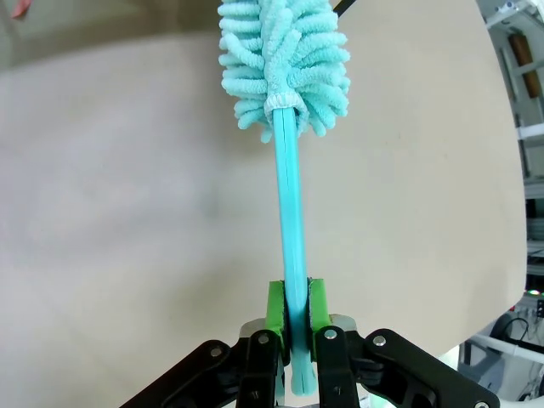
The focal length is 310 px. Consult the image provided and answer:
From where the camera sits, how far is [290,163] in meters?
0.124

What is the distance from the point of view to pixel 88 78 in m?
0.221

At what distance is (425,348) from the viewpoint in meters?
0.336

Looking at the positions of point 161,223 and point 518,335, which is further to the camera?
point 518,335

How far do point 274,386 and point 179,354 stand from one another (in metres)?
0.199

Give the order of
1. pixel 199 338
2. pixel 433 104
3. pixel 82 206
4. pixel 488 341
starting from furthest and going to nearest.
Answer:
pixel 488 341, pixel 433 104, pixel 199 338, pixel 82 206

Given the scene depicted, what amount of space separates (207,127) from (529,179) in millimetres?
2713

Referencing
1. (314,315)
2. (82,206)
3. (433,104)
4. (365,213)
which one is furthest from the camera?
(433,104)

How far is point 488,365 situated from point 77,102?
188.5 cm

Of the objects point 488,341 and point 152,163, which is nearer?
point 152,163

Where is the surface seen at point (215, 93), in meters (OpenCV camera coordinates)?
(-0.054, -0.103, 0.258)

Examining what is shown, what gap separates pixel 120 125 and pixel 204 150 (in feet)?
0.254

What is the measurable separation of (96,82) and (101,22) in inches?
2.62

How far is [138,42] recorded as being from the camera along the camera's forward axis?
0.235 metres

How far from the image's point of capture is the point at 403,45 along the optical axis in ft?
1.077

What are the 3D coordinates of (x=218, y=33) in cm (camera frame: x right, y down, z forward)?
(-5.4, -16.7, 25.8)

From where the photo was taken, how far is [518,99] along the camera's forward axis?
193.6 centimetres

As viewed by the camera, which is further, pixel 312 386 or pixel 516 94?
pixel 516 94

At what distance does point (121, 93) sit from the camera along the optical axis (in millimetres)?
231

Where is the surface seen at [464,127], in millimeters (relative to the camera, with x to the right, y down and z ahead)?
(260, -113, 360)

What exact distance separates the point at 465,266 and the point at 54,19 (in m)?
0.565

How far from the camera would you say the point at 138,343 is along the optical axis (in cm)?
23.5

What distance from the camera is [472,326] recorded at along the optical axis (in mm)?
370
